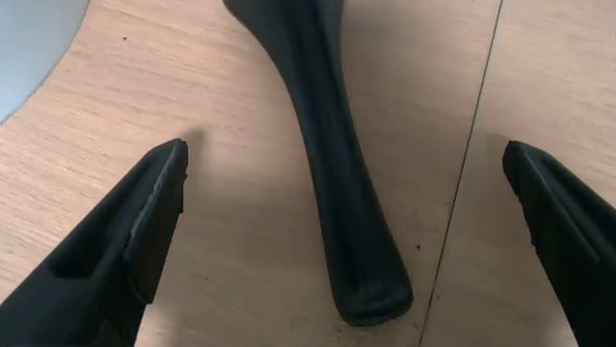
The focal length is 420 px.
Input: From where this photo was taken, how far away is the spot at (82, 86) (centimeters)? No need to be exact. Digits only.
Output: 16
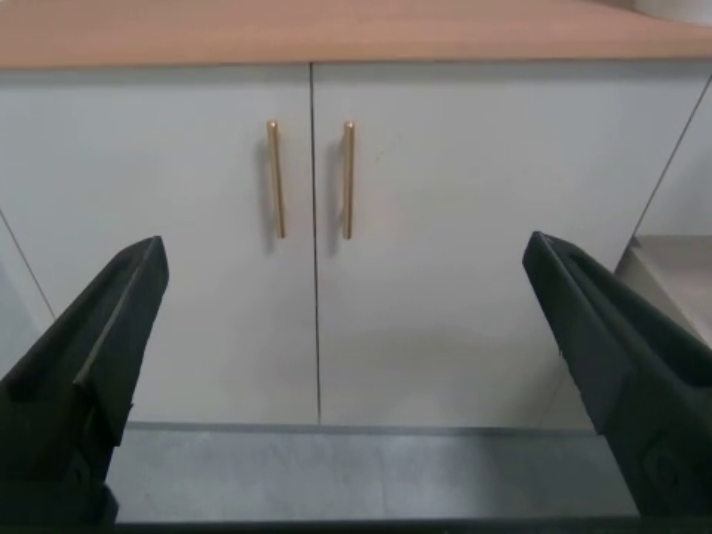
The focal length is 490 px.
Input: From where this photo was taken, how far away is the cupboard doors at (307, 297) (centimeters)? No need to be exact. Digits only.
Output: 67
